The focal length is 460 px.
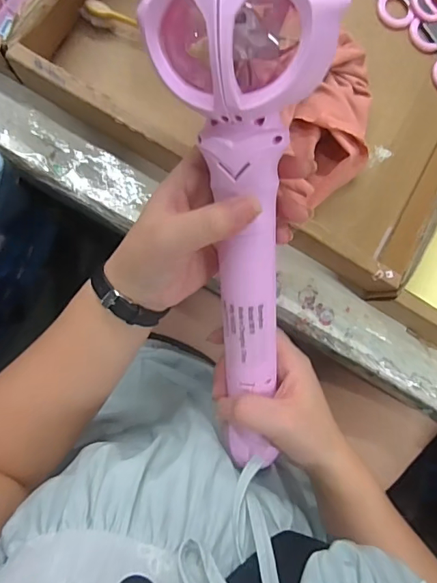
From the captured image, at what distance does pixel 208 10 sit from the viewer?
190 mm

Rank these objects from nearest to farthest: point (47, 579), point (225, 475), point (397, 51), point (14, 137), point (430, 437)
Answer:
point (47, 579) < point (225, 475) < point (14, 137) < point (397, 51) < point (430, 437)

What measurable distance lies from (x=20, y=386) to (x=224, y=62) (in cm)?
25.7

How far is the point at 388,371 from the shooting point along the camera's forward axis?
40.8 centimetres

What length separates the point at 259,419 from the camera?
1.046 ft

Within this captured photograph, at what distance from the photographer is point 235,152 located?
9.27 inches

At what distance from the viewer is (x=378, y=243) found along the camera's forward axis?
0.402 m

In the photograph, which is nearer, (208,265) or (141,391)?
(208,265)

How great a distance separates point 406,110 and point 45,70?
31.6 cm

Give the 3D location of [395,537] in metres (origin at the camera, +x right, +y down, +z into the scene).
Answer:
(0.133, 0.183, 0.358)

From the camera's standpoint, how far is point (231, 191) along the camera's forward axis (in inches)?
10.04

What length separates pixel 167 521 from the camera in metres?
0.262

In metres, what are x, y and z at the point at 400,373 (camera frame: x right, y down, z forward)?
(0.161, 0.071, 0.410)

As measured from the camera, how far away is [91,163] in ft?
1.263

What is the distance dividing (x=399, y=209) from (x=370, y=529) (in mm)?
259

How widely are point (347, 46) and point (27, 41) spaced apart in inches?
10.27

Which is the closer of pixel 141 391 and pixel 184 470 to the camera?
pixel 184 470

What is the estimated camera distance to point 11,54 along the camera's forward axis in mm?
320

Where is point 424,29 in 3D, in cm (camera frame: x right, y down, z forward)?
(19.8, -25.2, 41.5)

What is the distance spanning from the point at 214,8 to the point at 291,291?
25.0 cm

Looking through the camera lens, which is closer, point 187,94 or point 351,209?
point 187,94

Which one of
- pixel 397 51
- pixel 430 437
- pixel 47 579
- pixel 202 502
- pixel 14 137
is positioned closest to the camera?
pixel 47 579

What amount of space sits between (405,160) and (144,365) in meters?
0.316
